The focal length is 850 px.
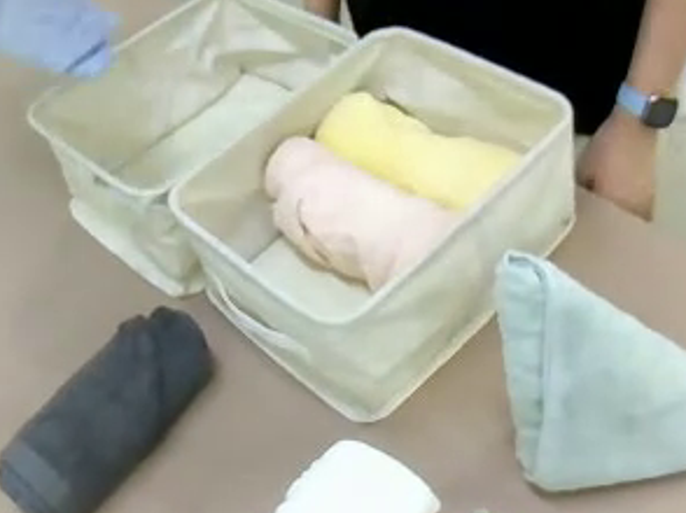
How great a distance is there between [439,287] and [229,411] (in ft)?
0.69

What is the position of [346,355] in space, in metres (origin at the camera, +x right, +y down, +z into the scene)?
(0.003, 0.069, 0.588)

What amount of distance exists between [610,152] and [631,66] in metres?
0.09

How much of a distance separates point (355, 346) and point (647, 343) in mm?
198

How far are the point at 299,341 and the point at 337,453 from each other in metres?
0.09

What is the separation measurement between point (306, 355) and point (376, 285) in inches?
3.83

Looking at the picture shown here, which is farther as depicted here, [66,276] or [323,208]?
[66,276]

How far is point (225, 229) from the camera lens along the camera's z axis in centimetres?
74.3

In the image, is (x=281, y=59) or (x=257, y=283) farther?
(x=281, y=59)

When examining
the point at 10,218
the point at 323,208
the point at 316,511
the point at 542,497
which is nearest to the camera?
the point at 316,511

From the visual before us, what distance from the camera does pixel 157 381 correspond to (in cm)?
65.7

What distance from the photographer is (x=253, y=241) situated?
77.8 centimetres

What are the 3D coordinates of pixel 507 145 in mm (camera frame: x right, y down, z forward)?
(148, -99, 748)

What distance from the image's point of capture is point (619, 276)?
713mm

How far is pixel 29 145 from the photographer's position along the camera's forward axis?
38.44 inches

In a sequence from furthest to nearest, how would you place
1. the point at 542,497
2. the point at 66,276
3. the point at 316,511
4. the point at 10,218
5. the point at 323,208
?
the point at 10,218, the point at 66,276, the point at 323,208, the point at 542,497, the point at 316,511

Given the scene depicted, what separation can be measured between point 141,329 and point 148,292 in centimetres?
11.4

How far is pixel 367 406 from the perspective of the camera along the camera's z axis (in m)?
0.65

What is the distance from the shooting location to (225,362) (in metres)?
0.73

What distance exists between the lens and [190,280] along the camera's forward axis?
0.77 m

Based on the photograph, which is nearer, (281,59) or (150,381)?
(150,381)

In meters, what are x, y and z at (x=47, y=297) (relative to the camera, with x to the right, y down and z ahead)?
(-0.294, 0.040, 0.811)

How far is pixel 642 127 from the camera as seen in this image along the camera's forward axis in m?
0.80
